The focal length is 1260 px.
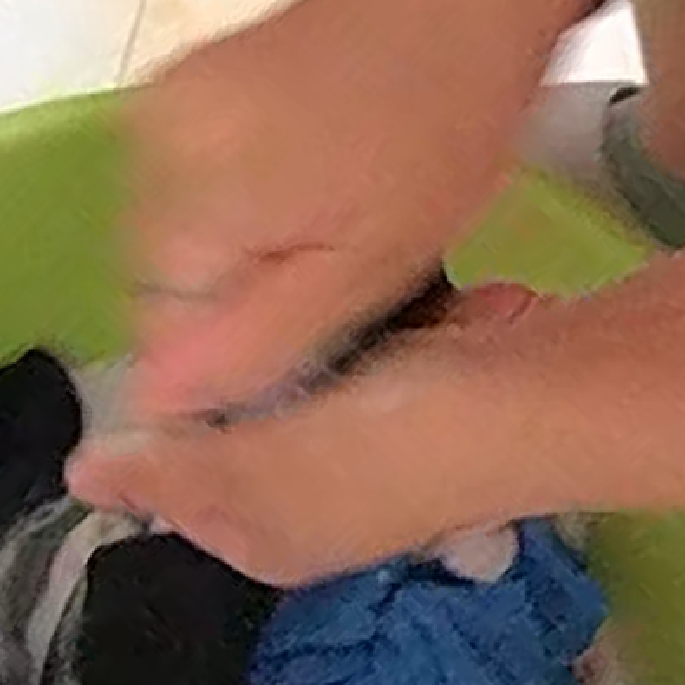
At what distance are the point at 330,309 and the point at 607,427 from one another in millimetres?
61

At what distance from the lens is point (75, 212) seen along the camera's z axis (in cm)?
57.2

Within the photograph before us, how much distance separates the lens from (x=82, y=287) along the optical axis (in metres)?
0.59

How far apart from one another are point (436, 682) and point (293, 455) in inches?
9.74

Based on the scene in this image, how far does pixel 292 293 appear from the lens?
0.847 feet

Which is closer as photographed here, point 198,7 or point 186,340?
point 186,340

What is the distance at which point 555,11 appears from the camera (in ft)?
0.86

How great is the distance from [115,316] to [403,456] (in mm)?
370

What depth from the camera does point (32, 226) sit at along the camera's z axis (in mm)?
563

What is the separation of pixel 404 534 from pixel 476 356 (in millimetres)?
44

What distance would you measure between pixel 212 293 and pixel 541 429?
72 mm

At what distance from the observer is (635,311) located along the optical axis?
10.37 inches

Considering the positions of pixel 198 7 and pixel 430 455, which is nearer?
pixel 430 455

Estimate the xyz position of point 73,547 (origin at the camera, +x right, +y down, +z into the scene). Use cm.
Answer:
(-12.2, 9.3, 56.2)

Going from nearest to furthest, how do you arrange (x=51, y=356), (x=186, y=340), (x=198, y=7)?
(x=186, y=340) → (x=51, y=356) → (x=198, y=7)

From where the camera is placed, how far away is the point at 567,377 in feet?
0.84

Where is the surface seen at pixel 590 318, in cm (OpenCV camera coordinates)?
(5.2, -0.5, 26.7)

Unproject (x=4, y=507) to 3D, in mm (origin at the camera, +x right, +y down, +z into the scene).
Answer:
(-153, 74, 562)

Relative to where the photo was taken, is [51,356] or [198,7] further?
[198,7]

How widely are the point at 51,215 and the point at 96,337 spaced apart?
70mm

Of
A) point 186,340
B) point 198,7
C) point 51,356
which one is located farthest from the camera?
point 198,7

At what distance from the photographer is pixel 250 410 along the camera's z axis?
0.27m

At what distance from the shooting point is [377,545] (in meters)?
0.28
